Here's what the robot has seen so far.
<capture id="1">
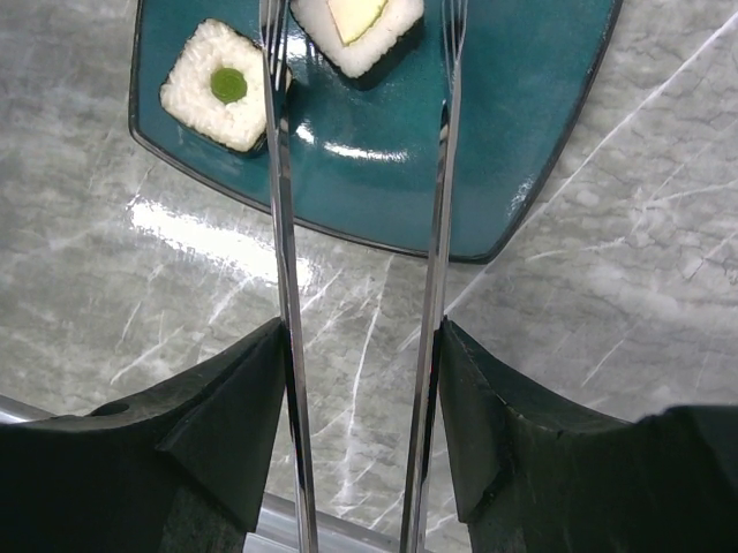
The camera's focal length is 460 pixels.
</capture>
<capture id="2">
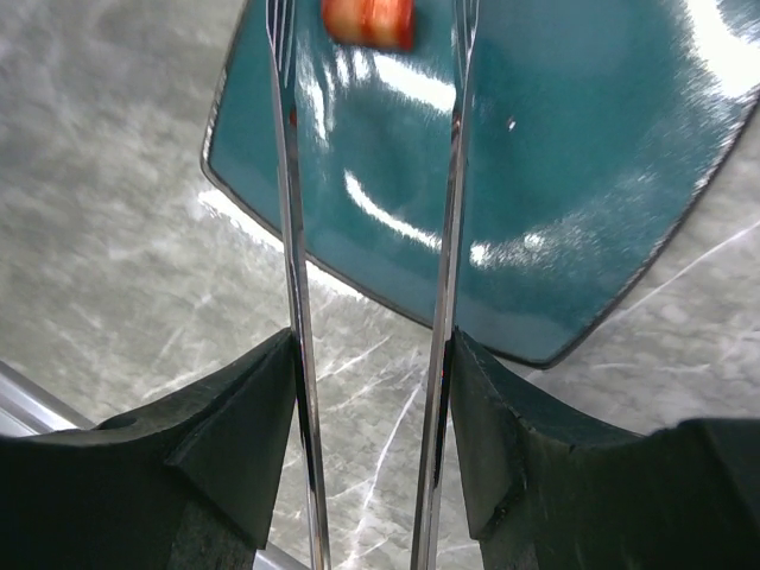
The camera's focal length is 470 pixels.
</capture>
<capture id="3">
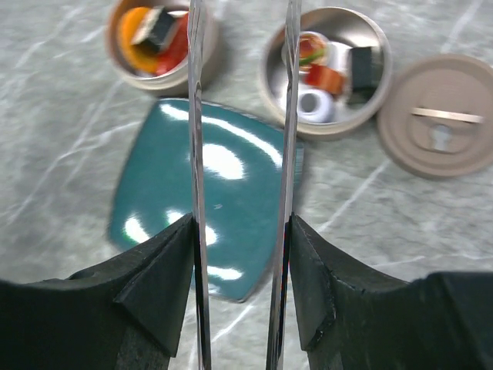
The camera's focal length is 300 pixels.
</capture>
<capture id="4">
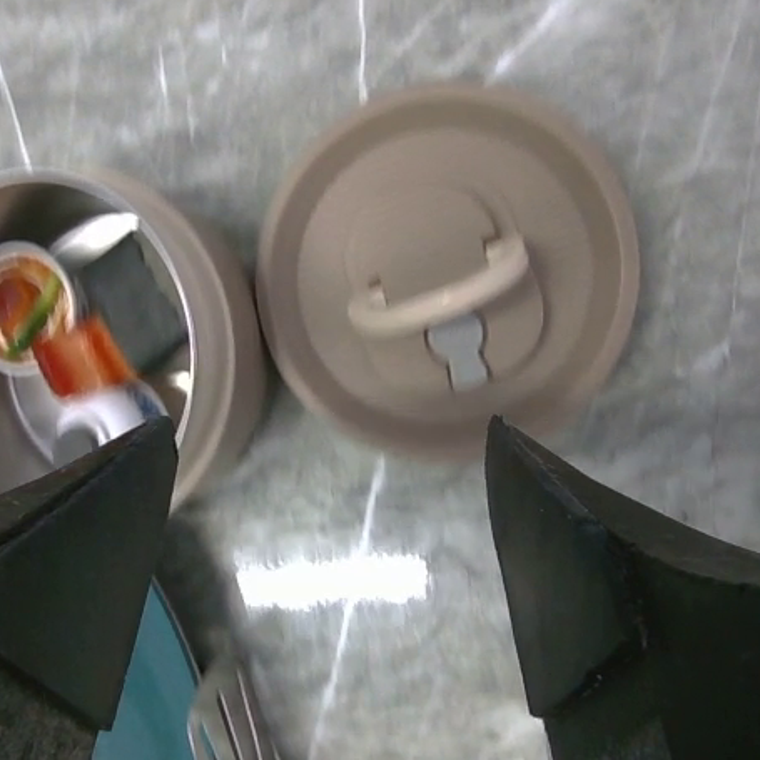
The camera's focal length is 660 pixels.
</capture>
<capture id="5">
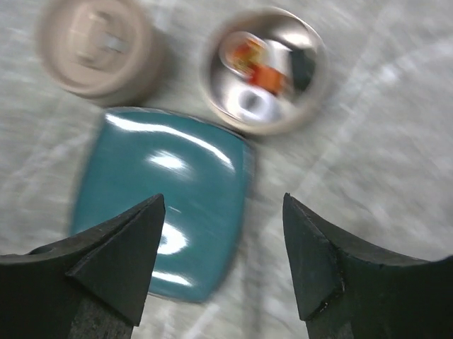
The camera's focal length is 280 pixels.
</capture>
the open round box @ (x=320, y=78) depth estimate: 24 cm
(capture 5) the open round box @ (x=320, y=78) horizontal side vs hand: Right
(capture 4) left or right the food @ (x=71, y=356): Left
